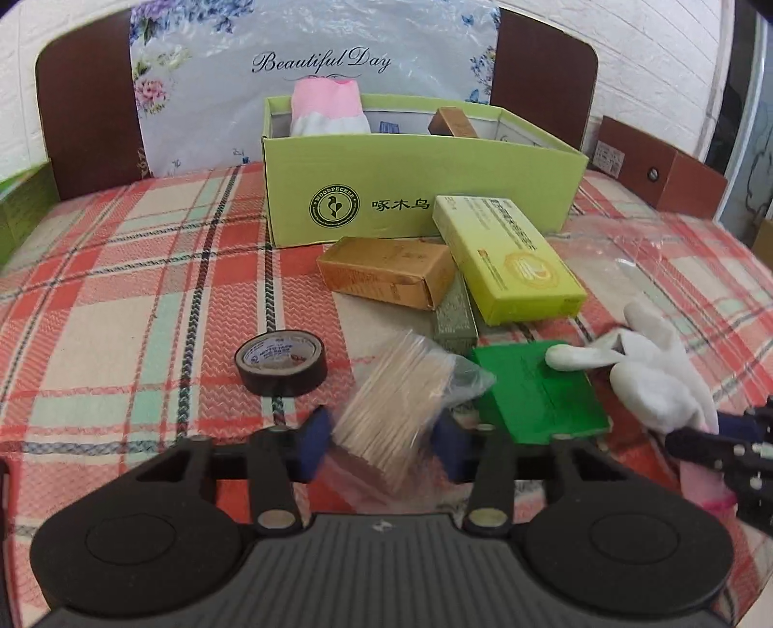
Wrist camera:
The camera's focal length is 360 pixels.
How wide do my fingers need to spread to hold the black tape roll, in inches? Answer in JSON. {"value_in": 1.7}
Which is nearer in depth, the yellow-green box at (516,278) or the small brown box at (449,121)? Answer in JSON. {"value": "yellow-green box"}
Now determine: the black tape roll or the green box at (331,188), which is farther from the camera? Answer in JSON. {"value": "green box"}
